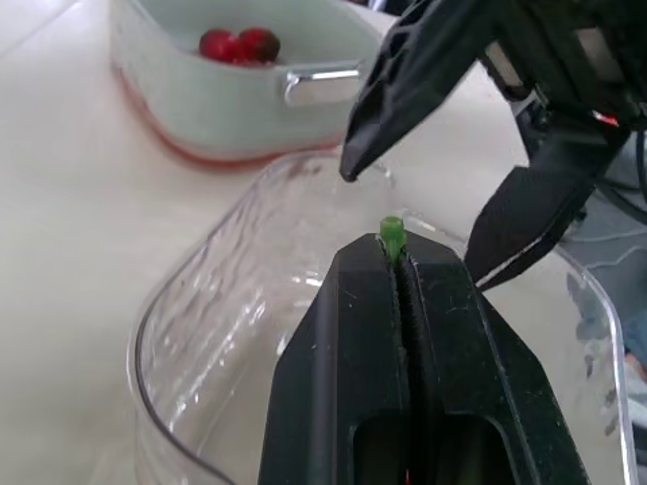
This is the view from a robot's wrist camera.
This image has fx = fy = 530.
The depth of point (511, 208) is 15.8 centimetres.
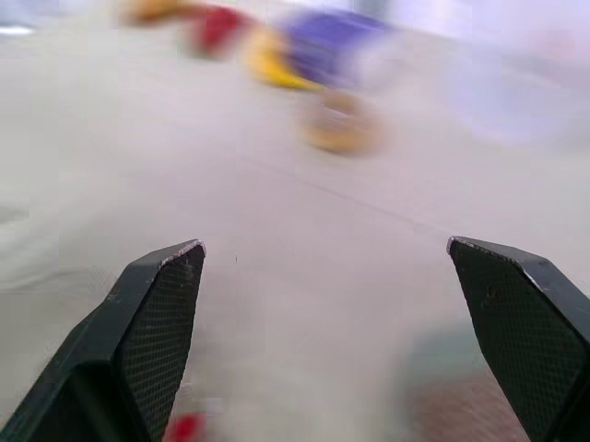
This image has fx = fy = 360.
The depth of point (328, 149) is 39.4 centimetres.
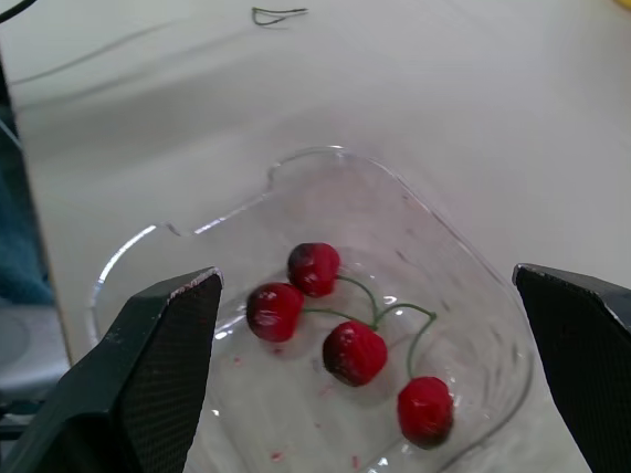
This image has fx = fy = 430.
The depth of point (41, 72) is 37.3 centimetres.
